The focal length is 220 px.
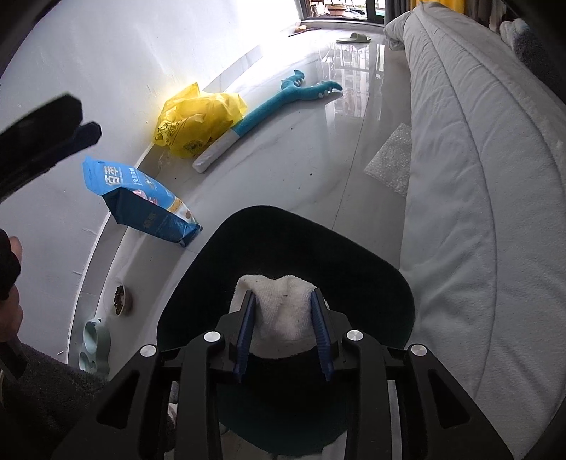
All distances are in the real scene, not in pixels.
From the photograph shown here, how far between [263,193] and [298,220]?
399 mm

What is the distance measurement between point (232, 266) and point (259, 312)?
0.12 meters

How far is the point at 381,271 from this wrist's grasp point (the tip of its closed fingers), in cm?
9.8

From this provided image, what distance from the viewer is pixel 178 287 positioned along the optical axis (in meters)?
0.21

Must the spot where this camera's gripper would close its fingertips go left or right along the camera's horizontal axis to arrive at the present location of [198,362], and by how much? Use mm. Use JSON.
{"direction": "left", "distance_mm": 29}

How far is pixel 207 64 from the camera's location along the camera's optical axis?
0.72m

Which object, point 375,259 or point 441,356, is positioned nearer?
point 441,356

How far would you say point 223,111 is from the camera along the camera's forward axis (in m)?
0.62

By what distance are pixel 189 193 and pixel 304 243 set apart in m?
0.57

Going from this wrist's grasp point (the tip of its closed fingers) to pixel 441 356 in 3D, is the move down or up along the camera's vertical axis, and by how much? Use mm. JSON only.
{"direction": "down", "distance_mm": 34}

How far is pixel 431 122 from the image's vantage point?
7.75 inches

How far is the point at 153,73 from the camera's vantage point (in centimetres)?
52.2

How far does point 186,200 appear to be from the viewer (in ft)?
2.12

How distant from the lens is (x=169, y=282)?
55.4cm

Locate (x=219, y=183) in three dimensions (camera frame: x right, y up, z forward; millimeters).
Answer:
(-194, 170, 636)

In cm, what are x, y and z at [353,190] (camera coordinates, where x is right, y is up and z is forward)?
(18.3, 12.4, 52.9)

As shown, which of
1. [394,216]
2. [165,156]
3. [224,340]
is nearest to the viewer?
[224,340]

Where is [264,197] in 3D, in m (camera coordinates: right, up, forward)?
(-0.049, 0.111, 0.579)

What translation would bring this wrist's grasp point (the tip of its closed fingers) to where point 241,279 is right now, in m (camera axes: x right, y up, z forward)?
(-0.027, 0.011, 0.005)

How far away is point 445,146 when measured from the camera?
157 mm

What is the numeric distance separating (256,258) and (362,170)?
0.46 metres

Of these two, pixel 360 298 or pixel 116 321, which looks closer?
pixel 360 298

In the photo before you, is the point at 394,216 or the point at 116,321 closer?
the point at 394,216

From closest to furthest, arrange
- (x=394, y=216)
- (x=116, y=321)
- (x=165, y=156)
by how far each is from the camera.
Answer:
(x=394, y=216) < (x=116, y=321) < (x=165, y=156)

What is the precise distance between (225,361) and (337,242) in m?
0.15

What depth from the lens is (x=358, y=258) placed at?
185mm

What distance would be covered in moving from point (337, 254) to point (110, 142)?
0.79 meters
